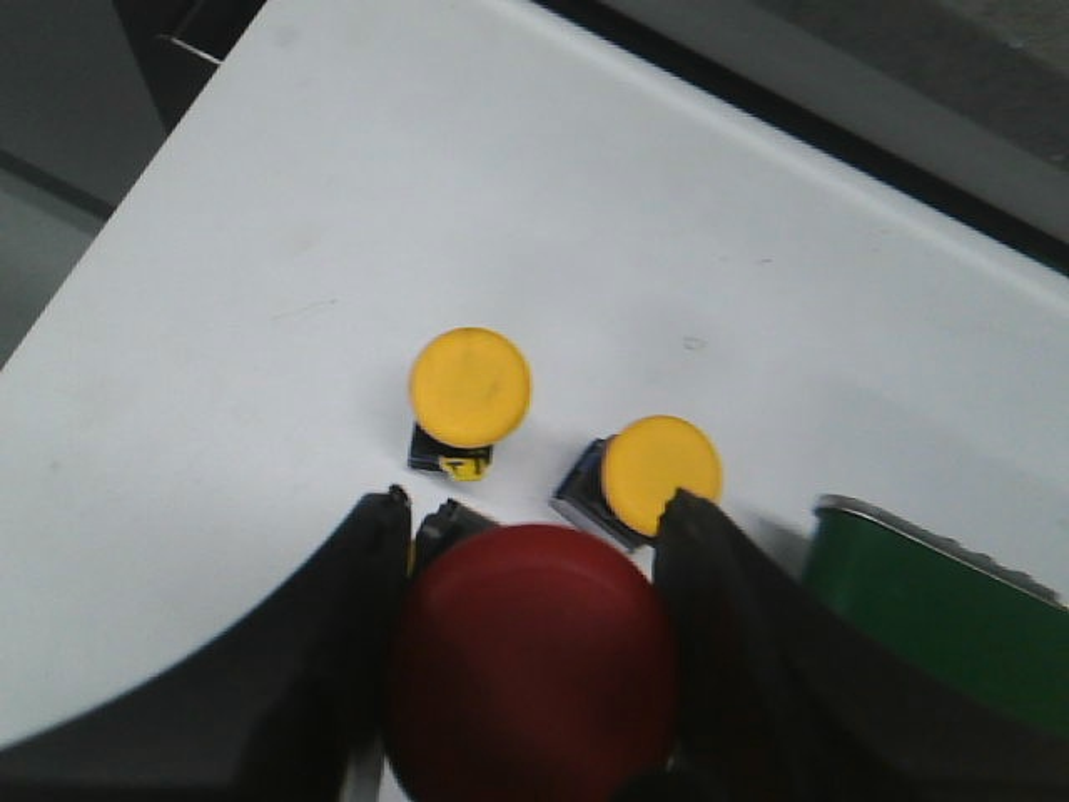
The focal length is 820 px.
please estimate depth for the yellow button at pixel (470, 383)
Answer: about 9.6 inches
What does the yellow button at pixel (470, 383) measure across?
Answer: about 1.4 inches
